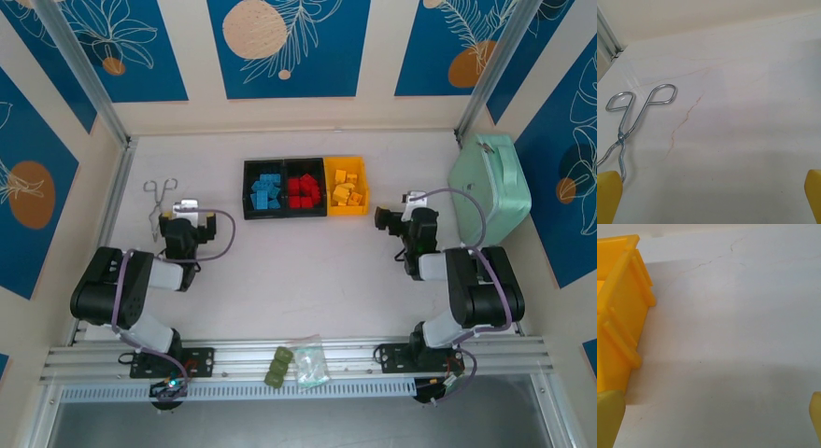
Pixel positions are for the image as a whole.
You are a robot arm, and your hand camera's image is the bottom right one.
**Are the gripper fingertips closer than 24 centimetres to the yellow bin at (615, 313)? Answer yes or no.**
Yes

